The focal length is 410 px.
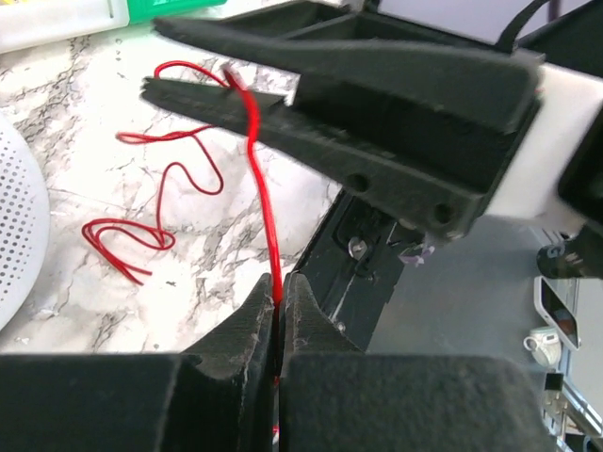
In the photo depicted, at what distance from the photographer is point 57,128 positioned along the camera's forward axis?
1.083 ft

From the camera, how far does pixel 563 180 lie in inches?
5.66

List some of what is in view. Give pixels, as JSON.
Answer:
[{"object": "cable", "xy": [262, 188]}]

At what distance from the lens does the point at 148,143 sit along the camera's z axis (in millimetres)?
374

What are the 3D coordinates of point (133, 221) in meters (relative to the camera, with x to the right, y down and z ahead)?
(-0.144, -0.004, 0.349)

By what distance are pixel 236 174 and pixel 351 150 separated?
0.293 m

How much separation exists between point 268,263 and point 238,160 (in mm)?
112

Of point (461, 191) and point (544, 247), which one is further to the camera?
point (544, 247)

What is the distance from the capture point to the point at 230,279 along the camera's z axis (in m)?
0.390

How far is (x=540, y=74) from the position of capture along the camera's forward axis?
12.6cm

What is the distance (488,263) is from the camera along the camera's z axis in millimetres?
670

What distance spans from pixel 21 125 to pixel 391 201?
308 mm

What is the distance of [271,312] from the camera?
0.341 feet

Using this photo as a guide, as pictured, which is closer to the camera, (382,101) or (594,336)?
(382,101)

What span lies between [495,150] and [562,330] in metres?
0.770

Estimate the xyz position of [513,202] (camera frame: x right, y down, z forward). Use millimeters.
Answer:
(78, -8, 149)

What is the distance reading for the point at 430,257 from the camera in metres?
0.580

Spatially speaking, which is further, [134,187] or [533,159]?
[134,187]
